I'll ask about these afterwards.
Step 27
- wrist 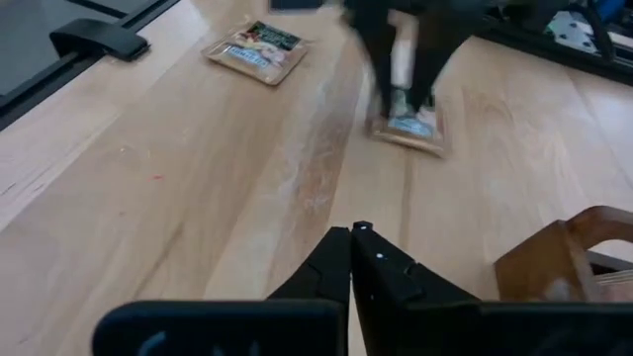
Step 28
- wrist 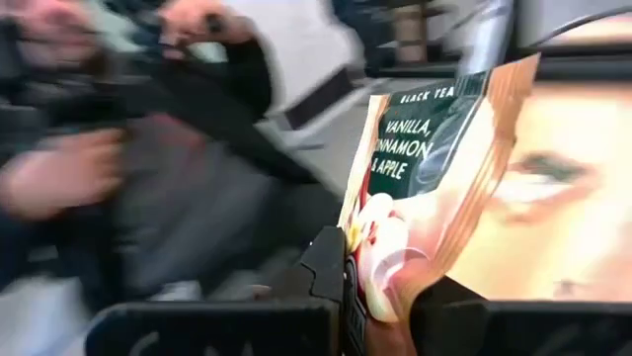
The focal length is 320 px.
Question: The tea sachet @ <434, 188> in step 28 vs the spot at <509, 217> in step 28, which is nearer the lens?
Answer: Closer: the tea sachet @ <434, 188> in step 28

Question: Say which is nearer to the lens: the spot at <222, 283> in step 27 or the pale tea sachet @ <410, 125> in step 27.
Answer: Pretty sure it's the spot at <222, 283> in step 27.

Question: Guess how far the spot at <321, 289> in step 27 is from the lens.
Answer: I'd estimate 6.2cm.

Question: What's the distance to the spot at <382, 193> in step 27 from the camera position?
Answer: 20.2cm, roughly.

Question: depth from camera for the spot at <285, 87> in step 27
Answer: Approximately 24.7cm.

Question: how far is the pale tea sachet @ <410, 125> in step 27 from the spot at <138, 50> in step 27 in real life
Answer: Close to 21.0cm.

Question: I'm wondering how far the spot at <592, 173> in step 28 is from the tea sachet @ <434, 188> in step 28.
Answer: Roughly 28.6cm.

